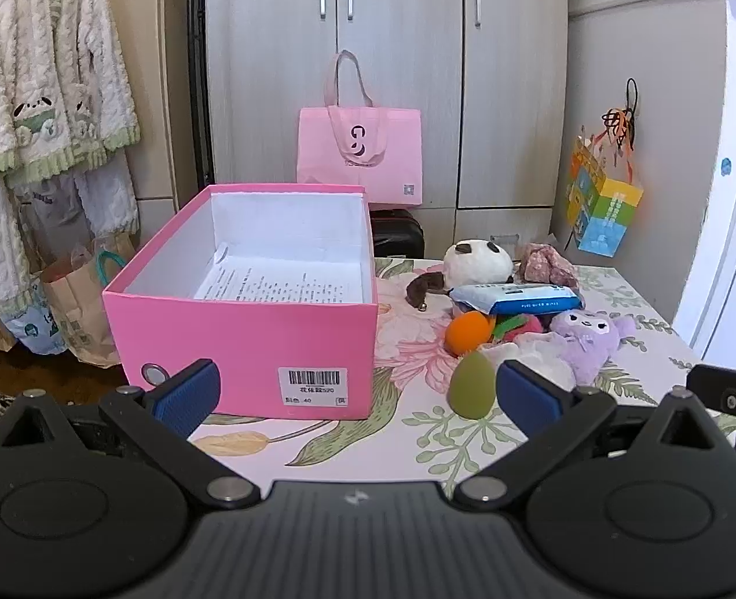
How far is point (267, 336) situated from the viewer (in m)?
0.286

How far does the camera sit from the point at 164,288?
384 millimetres

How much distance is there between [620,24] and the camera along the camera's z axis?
797mm

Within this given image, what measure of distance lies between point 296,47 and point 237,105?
21.9 centimetres

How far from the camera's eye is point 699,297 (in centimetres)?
70.8

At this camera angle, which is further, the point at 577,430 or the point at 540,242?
the point at 540,242

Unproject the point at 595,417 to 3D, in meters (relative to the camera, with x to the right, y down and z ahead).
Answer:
(0.050, 0.027, 0.083)

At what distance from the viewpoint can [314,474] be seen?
0.932 feet

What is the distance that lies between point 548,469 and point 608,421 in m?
0.028

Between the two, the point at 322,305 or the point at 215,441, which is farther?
the point at 215,441

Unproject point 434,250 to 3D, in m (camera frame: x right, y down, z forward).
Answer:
(0.202, -0.149, 1.305)

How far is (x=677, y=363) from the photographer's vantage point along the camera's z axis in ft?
1.249

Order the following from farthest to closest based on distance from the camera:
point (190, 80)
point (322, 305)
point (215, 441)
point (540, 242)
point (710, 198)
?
point (540, 242) > point (190, 80) > point (710, 198) > point (215, 441) > point (322, 305)

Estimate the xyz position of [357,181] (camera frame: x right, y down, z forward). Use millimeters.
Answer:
(-25, -287, 1025)

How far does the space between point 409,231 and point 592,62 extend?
2.424 feet

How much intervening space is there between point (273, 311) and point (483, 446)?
18.6 cm

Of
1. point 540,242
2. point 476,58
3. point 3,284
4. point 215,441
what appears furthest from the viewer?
point 540,242

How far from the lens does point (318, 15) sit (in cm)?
92.9

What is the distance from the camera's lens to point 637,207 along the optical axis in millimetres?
847

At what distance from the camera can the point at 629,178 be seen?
2.717 ft

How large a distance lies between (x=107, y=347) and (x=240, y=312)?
3.317ft

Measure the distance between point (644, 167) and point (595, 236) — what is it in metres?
0.204

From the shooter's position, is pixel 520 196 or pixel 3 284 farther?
pixel 520 196
